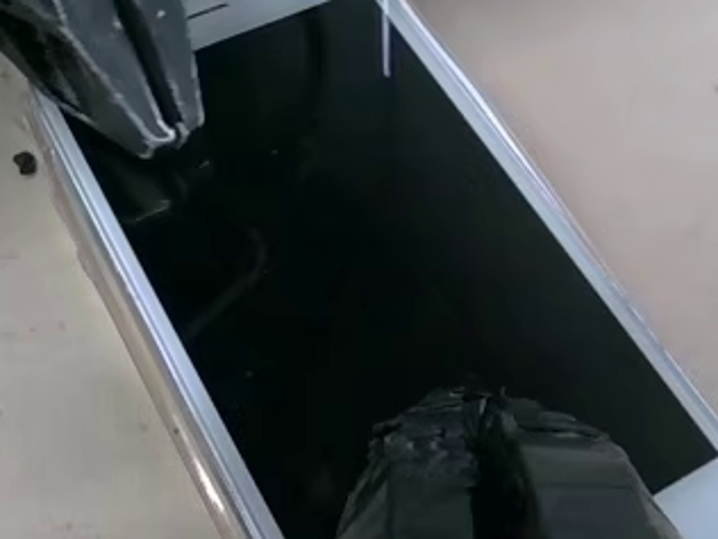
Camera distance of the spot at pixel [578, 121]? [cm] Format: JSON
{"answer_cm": 15.8}
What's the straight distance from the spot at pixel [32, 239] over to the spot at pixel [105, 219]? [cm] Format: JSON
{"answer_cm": 3.4}
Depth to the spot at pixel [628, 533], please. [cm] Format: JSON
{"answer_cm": 6.4}
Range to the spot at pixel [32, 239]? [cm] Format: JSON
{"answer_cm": 14.4}
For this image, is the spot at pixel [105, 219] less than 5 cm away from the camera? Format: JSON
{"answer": false}
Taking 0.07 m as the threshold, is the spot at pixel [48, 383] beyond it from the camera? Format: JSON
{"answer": true}
